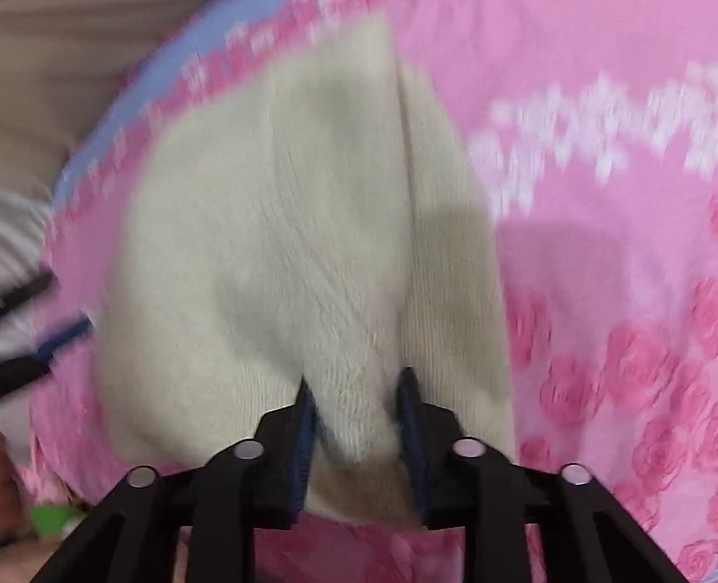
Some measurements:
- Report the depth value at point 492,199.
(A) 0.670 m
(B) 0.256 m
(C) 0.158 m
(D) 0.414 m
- C
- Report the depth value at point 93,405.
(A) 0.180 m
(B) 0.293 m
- B
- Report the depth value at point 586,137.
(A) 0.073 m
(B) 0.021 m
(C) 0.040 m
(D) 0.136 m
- D
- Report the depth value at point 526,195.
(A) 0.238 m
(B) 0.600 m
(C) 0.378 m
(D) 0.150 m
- D
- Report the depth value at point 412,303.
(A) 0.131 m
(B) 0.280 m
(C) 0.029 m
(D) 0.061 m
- A
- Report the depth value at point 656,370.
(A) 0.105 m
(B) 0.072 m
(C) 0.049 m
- A
